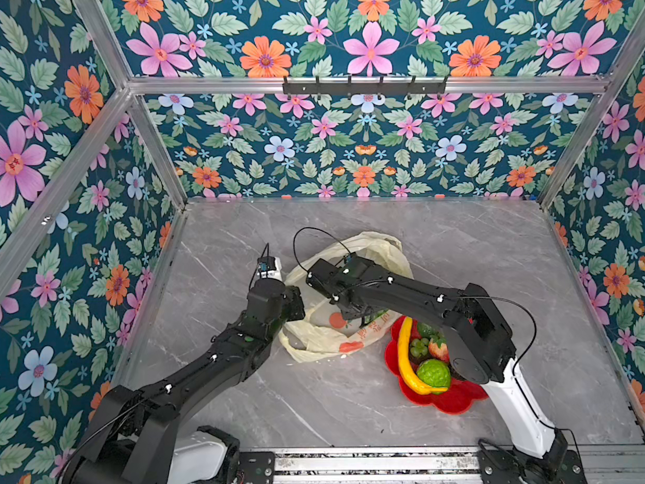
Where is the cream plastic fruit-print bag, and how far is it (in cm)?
(323, 334), 88.0 cm
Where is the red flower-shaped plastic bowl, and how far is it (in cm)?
(461, 394), 82.7 cm
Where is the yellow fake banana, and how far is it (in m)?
(413, 378), 0.819 m
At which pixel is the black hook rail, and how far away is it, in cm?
(349, 89), 93.9 cm
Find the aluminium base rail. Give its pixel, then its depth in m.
(406, 469), 0.768 m
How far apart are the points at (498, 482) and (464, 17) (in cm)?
96.2
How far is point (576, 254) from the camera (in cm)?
112.2
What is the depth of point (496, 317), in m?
0.585
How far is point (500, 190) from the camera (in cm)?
124.6
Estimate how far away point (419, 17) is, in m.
0.840
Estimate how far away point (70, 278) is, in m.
0.799
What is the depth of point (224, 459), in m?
0.651
